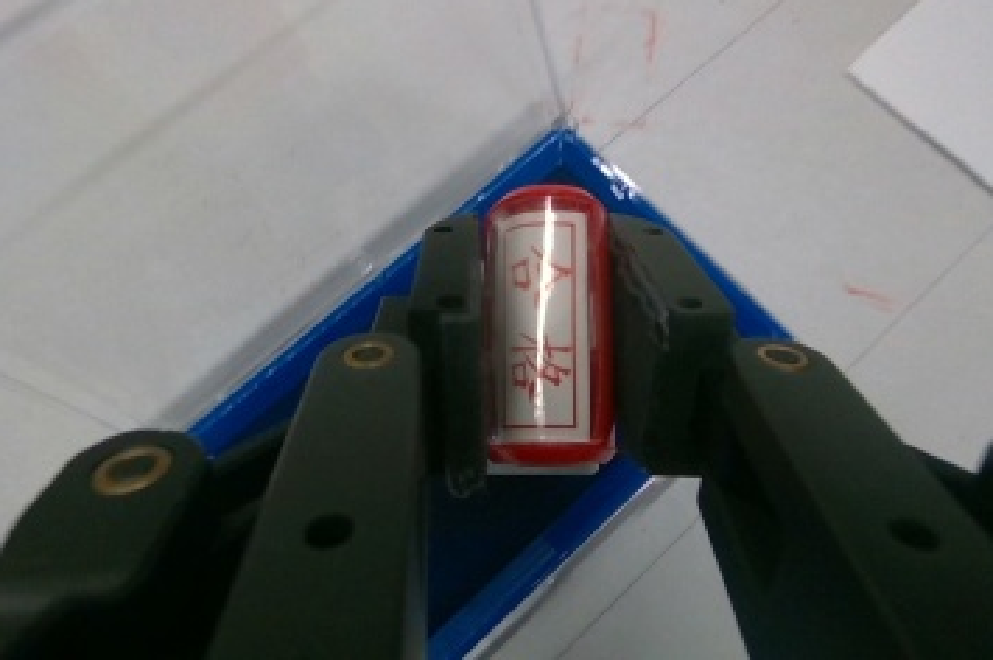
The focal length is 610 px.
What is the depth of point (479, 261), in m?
0.100
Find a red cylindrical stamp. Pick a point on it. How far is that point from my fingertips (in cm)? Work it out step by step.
Where the fingertips would meet: pixel (527, 298), depth ≈ 10.8 cm
Red cylindrical stamp: pixel (546, 292), depth ≈ 10.2 cm
Ahead = object depth - fingertip depth = 10.2 - 10.8 = -0.6 cm
Right of the fingertips ≈ 0.3 cm
Down from the fingertips ≈ -0.1 cm
Distance = √(ahead² + right² + down²) = √((-0.6)² + 0.3² + (-0.1)²) = 0.7 cm
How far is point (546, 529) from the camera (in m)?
0.139
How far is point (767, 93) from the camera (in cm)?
18.3
